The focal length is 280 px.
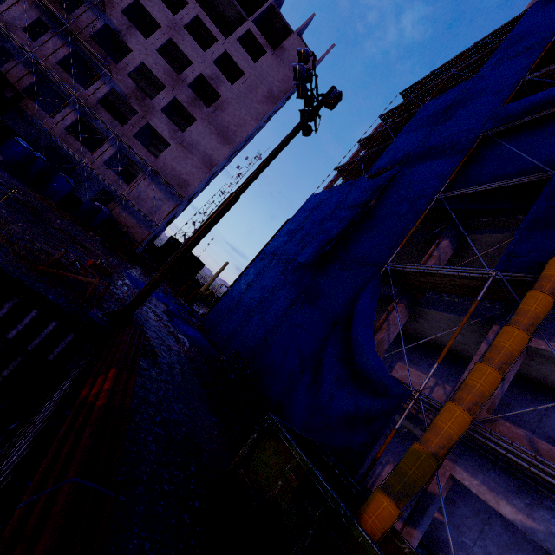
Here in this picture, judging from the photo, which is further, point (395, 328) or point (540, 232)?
point (395, 328)

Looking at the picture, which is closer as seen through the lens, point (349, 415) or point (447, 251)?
point (349, 415)

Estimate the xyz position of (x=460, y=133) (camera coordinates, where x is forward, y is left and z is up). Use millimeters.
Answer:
(14094, -9315, 7289)

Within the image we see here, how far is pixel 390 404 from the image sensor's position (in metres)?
7.05

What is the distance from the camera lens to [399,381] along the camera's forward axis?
745 centimetres

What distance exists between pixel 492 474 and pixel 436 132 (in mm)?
17029

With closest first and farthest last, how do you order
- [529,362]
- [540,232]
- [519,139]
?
[540,232] → [529,362] → [519,139]

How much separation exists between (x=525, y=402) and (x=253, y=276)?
17422mm

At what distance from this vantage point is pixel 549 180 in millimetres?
8297

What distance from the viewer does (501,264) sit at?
755cm

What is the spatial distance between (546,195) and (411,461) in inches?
333

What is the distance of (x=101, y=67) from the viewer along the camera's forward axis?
2638 cm

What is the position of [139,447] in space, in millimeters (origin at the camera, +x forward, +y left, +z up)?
(4754, 2370, -2904)

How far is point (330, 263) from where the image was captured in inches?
578

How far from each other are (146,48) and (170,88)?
392 cm

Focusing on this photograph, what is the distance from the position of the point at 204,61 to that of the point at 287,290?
28.8m

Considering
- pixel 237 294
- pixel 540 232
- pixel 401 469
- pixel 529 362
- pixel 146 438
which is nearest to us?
pixel 401 469

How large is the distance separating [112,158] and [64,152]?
427 centimetres

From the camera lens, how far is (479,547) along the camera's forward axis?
8.46 metres

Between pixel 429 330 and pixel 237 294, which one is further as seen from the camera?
pixel 237 294

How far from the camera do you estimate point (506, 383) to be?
7.48m

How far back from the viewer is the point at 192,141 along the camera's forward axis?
3002 cm

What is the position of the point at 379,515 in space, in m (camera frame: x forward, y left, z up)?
(4.35, -1.60, -3.73)
